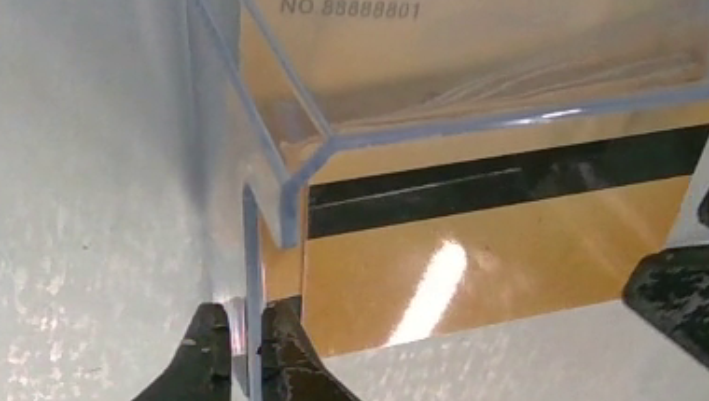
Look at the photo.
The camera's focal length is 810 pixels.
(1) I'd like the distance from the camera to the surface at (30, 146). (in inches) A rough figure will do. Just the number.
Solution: 5
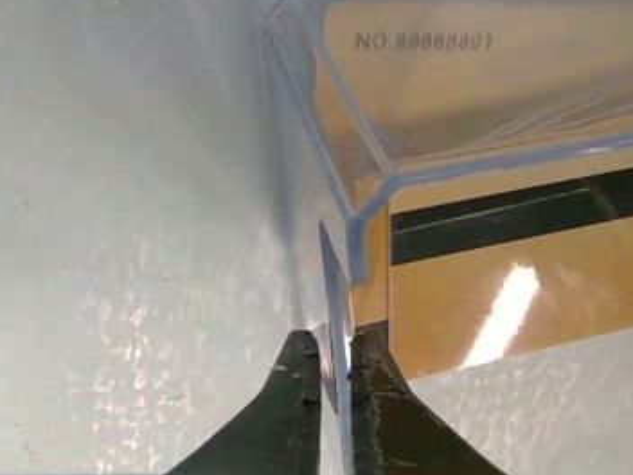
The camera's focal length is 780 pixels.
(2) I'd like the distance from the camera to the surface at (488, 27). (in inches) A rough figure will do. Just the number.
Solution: 5
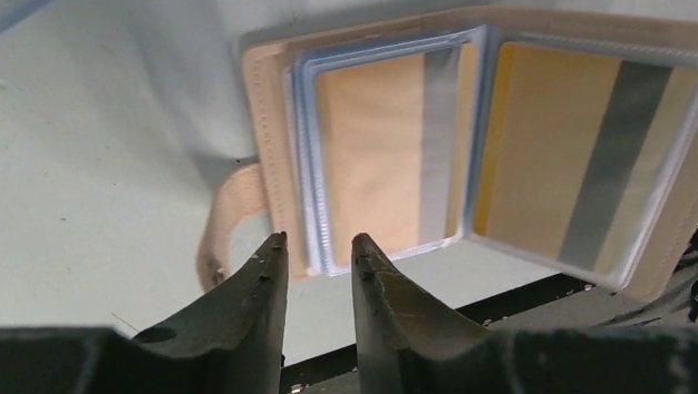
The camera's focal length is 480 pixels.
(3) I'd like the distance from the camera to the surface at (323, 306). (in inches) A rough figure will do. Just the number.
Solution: 9
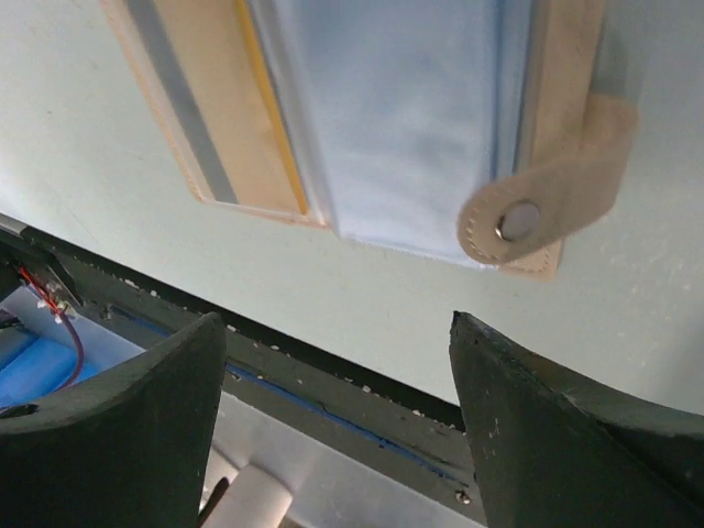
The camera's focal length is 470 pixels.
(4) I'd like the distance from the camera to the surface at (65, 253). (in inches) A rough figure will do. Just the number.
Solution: 15
